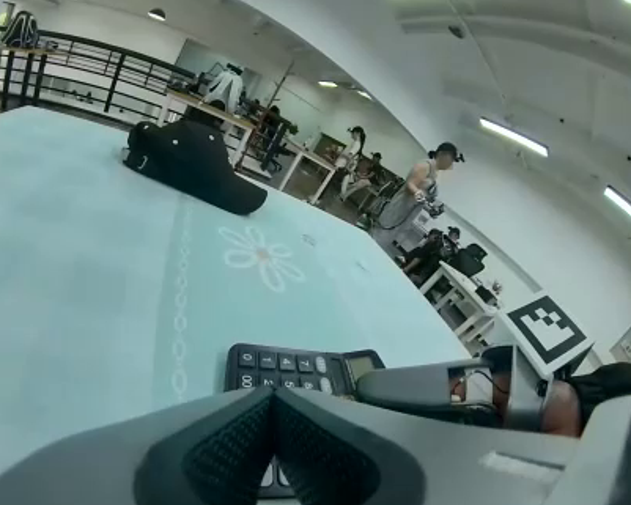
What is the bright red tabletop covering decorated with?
It's pale blue-green, with a flower and chain design.

For the log: distance between the calculator located at x=285, y=367 and the black cap located at x=192, y=161?
0.364 metres

From this vantage point, how far off is the calculator located at x=285, y=367?
0.191 metres

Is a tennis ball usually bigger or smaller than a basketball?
A tennis ball is much smaller than a basketball.

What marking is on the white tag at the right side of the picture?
It has a black square marker with a blocky white pattern inside.

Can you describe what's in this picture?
A gripper reaches over a calculator on a pale blue-green tabletop, with a black item farther back and people around desks in a large white room.

